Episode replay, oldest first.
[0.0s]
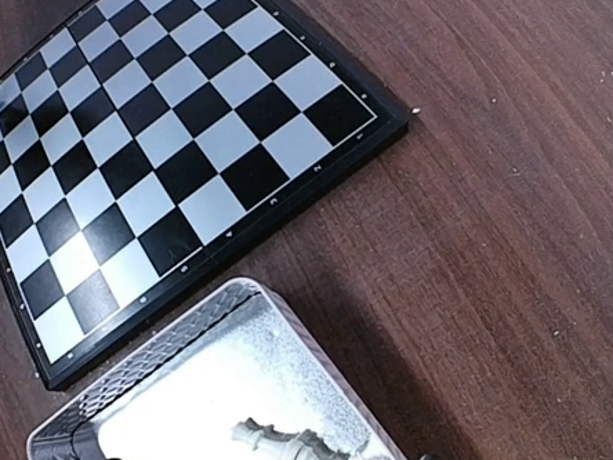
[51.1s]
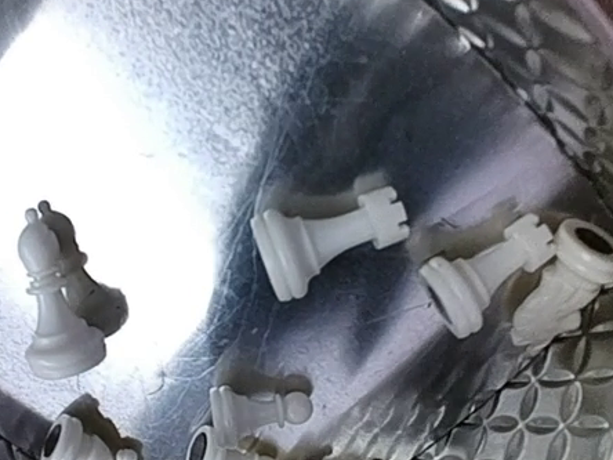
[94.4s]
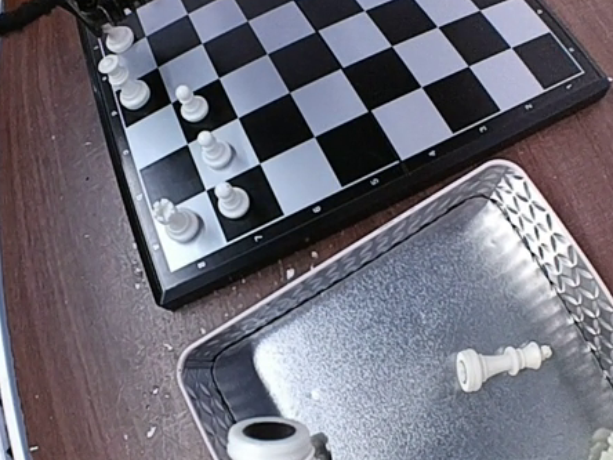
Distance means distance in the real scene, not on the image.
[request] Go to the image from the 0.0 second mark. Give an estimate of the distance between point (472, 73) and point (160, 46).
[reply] Looks like 8.7 inches.
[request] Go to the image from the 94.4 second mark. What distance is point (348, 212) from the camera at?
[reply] It's 9.0 inches away.
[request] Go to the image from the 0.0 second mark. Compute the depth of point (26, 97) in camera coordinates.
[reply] I'd estimate 13.0 inches.
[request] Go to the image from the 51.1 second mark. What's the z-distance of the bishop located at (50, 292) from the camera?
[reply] It's about 3.6 inches away.
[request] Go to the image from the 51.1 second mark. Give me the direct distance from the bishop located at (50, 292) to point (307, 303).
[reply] Somewhere around 2.3 inches.
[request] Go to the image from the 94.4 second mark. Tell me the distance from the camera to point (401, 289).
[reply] 8.8 inches, roughly.
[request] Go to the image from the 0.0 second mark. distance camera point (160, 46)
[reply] Approximately 12.4 inches.
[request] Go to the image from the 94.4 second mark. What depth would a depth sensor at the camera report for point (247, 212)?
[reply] Point (247, 212) sits about 9.2 inches away.
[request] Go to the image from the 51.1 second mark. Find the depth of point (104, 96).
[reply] Roughly 3.4 inches.
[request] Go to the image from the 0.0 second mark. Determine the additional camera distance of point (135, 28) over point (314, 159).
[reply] Around 2.2 inches deeper.
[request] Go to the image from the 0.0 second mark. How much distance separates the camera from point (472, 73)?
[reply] Looks like 11.3 inches.
